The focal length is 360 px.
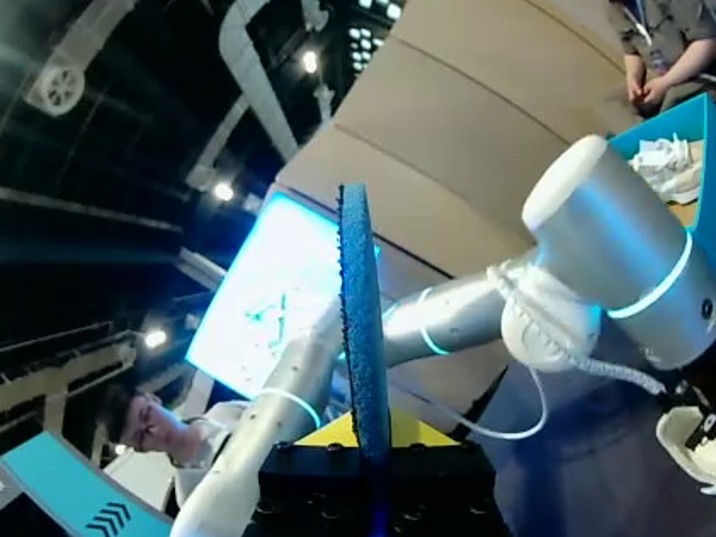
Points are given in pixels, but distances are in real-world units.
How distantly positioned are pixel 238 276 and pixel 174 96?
4.153 meters

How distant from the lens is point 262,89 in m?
5.500

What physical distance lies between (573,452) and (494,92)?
2388mm

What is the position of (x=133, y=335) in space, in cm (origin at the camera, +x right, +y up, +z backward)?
(-443.4, -128.2, -597.8)

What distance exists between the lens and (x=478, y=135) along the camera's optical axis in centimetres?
224.7

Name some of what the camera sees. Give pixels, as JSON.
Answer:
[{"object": "insole", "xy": [358, 299]}]

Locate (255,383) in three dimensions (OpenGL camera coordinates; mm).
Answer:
(-543, -601, -1774)

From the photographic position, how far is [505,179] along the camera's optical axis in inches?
89.58

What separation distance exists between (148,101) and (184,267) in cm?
332.3

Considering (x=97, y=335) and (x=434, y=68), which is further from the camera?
(x=97, y=335)

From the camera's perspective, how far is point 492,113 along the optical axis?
2.220m

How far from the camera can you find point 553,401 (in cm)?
65.2

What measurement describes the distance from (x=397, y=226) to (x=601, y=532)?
1817 mm

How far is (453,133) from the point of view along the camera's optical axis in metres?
2.256

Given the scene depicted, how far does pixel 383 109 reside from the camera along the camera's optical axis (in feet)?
7.427

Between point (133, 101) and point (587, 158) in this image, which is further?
point (133, 101)

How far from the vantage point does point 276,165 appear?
22.443ft

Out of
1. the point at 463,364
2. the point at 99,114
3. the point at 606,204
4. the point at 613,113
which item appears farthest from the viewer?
the point at 99,114
